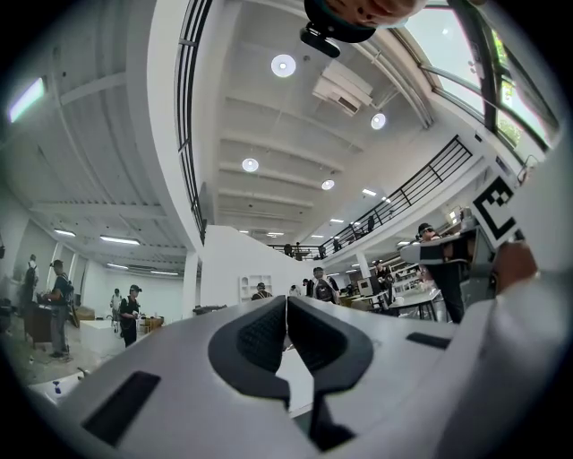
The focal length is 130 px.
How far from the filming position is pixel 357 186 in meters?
6.358

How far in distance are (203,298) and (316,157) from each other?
704.5 cm

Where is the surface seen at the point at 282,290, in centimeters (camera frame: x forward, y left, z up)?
(448.7, 13.1, -215.7)

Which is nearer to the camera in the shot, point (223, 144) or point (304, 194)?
point (223, 144)

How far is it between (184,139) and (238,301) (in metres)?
4.284

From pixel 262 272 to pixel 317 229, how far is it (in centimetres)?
642.7

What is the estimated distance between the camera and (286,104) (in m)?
3.608

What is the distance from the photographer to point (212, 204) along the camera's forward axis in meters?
5.702

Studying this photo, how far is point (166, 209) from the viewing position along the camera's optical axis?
1.616m

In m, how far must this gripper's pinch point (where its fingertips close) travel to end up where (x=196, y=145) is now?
4.338

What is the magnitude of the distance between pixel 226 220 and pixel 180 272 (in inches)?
193.79

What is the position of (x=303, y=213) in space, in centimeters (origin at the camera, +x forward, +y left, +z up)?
(979.9, -123.4, 114.1)

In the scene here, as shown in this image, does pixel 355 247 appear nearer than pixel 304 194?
Yes

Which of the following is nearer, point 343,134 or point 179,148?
point 179,148

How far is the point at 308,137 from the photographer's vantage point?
493.4 cm

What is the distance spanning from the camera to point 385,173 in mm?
5034

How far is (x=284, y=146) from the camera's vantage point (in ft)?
16.904

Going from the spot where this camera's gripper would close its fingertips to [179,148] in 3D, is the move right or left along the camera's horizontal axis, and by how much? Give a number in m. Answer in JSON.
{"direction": "left", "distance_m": 1.770}

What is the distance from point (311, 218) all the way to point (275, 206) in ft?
9.609

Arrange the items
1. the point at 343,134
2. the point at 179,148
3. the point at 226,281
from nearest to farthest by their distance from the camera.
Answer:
1. the point at 179,148
2. the point at 226,281
3. the point at 343,134

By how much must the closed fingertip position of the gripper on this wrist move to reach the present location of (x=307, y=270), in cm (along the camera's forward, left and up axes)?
(539.8, -88.8, -167.0)

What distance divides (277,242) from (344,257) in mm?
6244

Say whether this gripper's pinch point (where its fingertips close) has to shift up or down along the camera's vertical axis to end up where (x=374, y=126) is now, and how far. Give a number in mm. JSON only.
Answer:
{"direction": "up", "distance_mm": 3409}

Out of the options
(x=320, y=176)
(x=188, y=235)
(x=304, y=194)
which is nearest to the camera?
(x=188, y=235)

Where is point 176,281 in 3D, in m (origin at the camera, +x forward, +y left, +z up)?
(4.978, 5.014, -2.415)

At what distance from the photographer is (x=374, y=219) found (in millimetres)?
5842

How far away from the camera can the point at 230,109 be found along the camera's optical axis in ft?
11.698
